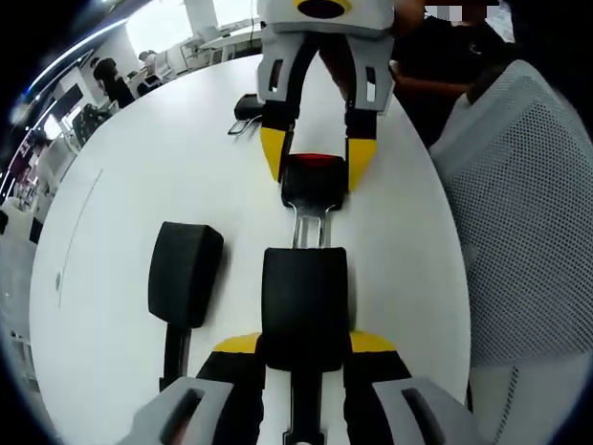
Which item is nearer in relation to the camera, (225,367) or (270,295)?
(225,367)

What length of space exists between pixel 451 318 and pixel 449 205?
10.4cm

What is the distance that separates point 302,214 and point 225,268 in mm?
72

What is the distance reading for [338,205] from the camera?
15.2 cm

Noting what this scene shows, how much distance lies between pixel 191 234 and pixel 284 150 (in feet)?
0.308

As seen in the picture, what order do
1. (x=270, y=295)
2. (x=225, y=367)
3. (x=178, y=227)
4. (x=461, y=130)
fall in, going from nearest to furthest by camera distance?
1. (x=225, y=367)
2. (x=270, y=295)
3. (x=178, y=227)
4. (x=461, y=130)

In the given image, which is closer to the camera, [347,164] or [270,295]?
[270,295]

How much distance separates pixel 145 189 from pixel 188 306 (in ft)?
0.582

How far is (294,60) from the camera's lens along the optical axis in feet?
0.368

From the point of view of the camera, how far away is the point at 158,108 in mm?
338

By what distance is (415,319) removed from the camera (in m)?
0.113

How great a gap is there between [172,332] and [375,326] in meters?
0.148

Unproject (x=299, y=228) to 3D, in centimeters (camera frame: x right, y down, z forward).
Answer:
(0.3, 0.4, 15.5)

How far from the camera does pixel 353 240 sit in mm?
146

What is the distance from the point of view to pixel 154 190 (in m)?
0.195

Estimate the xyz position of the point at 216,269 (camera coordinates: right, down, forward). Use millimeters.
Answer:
(-60, 34, 140)

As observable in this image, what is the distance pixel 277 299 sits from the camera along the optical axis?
4.00 inches

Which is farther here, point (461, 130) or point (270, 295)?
point (461, 130)

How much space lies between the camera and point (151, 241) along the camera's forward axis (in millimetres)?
163

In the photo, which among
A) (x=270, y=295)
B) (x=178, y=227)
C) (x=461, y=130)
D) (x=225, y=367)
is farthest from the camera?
(x=461, y=130)

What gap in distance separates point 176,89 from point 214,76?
0.122 metres

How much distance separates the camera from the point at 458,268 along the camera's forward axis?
0.125 metres

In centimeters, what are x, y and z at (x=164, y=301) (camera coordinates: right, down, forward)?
(-9.1, 5.3, 11.0)
